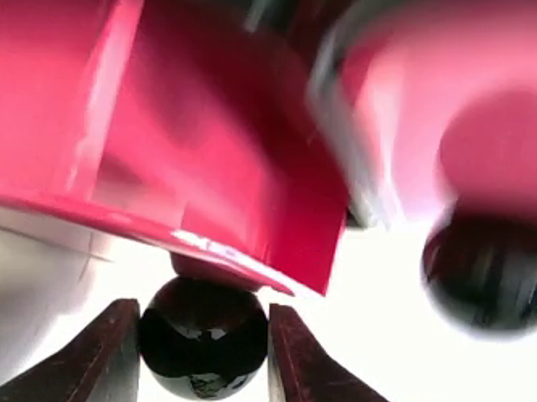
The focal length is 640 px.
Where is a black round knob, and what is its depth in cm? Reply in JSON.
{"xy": [200, 328], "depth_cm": 14.2}
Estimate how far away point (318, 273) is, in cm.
22.1
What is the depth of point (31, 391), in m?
0.091
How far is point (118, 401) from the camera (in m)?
0.122
